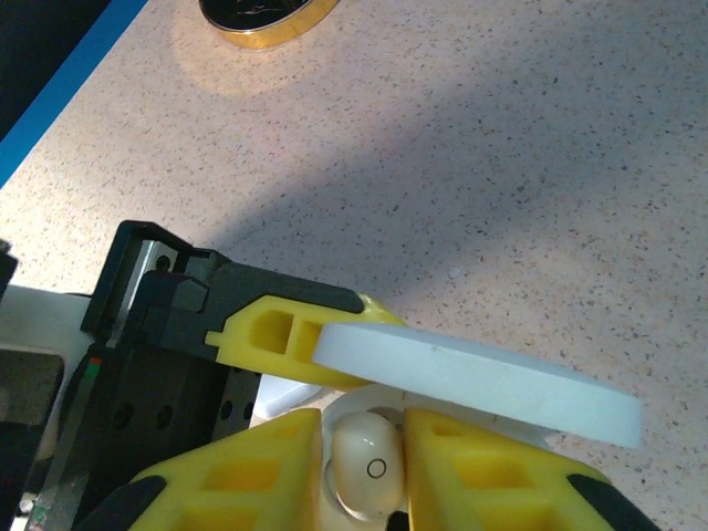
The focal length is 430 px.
The scene depth at the surface at <402, 257> is 30.3 cm.
The scene depth at the earbud at <372, 471> is 8.6 cm.
The scene depth at the surface at <624, 22> is 29.6 cm.
The scene depth at the surface at <524, 409> is 6.2 cm.
